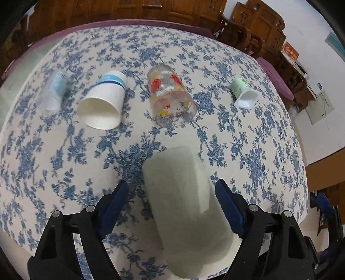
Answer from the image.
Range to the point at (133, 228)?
around 15.1 centimeters
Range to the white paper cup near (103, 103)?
around 15.3 centimeters
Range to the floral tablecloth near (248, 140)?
around 25.5 centimeters
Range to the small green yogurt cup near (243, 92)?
around 24.8 centimeters
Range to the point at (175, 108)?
around 23.4 centimeters
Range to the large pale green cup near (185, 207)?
around 16.3 centimeters
